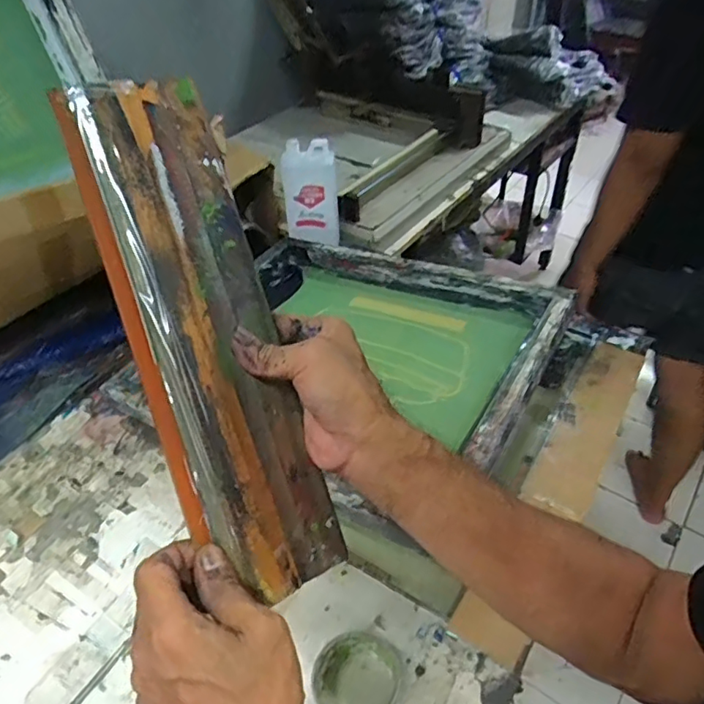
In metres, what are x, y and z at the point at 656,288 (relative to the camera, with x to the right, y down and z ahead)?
(0.648, -0.135, 1.197)

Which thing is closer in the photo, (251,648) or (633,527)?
(251,648)

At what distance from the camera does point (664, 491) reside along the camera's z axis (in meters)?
1.503

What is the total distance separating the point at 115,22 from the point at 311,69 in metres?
0.550

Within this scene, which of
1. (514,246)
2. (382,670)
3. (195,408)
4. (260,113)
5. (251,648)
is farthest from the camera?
(514,246)

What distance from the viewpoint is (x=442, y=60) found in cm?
141.3

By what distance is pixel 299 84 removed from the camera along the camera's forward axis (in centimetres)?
160.9

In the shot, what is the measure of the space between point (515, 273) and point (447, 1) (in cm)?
103.4

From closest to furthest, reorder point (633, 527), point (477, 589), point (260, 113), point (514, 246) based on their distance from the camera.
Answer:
point (477, 589) → point (633, 527) → point (260, 113) → point (514, 246)

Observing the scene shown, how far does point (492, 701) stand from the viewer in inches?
22.23

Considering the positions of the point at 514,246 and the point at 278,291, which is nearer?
the point at 278,291

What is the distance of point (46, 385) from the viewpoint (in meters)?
1.064

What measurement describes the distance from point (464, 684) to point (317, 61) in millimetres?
1509

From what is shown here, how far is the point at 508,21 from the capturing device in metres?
2.417

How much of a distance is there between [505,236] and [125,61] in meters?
1.327

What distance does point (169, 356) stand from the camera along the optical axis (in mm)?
338

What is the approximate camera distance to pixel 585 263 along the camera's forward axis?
4.191 feet

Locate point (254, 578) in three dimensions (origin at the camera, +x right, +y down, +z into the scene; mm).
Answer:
(-58, 134, 333)

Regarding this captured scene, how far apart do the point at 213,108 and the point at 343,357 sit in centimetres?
163.6

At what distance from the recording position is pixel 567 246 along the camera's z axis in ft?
7.900

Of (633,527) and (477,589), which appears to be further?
(633,527)

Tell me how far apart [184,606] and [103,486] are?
0.530 m

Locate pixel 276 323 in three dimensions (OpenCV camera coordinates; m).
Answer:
(-0.052, -0.019, 0.388)
